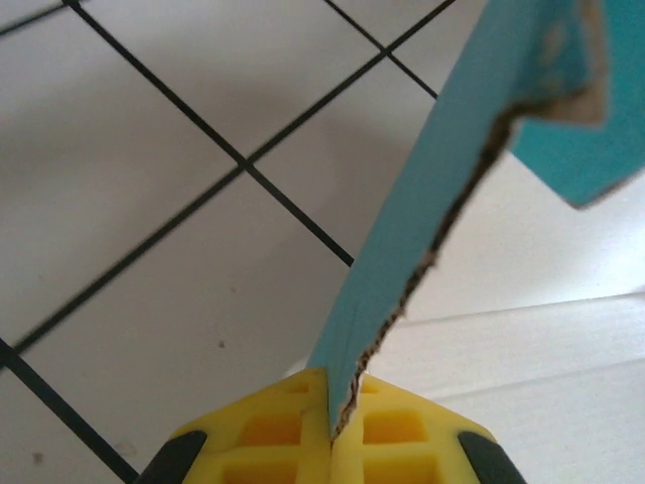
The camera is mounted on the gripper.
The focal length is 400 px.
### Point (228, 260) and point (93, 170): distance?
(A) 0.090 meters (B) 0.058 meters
(B)

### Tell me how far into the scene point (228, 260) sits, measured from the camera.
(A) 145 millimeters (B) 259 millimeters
(A)

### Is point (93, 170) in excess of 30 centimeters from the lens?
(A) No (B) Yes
(A)

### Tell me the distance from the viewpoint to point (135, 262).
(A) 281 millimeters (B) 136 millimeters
(B)

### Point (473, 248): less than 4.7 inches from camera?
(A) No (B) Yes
(A)

